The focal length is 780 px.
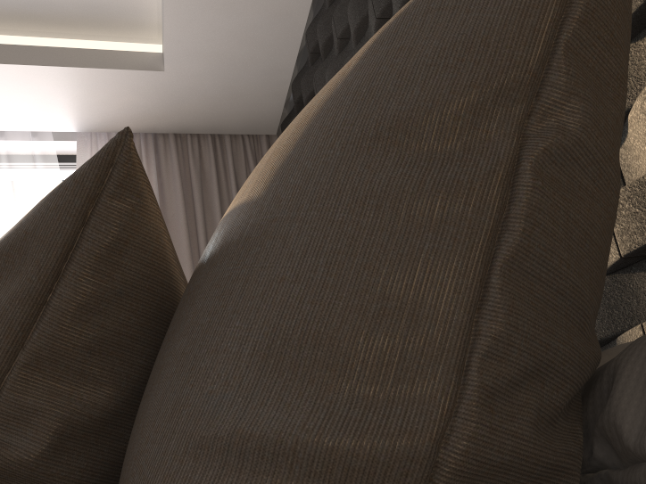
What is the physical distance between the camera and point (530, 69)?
0.47 metres

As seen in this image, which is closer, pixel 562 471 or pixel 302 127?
pixel 562 471

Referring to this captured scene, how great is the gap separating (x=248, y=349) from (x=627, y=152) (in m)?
0.93

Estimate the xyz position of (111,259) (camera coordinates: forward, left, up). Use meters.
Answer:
(0.59, 0.16, -0.01)

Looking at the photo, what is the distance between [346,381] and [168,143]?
137 inches

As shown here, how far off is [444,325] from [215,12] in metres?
2.69

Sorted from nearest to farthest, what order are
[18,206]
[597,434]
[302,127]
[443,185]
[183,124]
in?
1. [443,185]
2. [597,434]
3. [302,127]
4. [18,206]
5. [183,124]

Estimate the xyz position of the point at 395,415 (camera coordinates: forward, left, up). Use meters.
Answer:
(0.41, -0.04, -0.09)

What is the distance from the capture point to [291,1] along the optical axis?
292cm

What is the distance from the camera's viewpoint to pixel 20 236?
0.60 meters

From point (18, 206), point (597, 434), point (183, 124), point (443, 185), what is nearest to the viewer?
point (443, 185)

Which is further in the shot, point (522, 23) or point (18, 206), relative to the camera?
point (18, 206)

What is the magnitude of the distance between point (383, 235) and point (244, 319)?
95mm

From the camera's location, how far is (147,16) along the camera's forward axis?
10.4ft

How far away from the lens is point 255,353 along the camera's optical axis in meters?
0.45

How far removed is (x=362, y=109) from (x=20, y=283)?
29cm

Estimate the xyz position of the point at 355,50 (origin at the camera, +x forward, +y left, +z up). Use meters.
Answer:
(2.53, -0.11, 0.62)

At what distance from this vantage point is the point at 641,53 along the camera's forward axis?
3.70ft

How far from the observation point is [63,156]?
381cm

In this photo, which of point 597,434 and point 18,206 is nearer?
point 597,434

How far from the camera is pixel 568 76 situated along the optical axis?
47 centimetres

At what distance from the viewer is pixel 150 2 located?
3093mm

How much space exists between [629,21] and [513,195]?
0.56 feet
